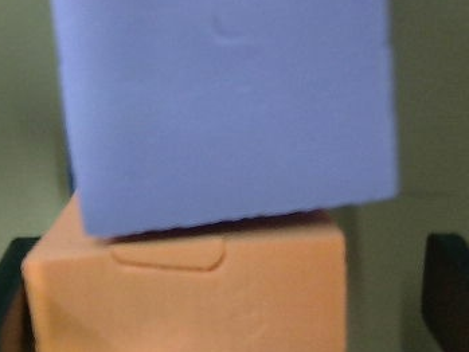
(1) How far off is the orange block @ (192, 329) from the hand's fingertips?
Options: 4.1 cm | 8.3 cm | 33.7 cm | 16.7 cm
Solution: 4.1 cm
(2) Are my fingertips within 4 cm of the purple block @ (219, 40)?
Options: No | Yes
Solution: No
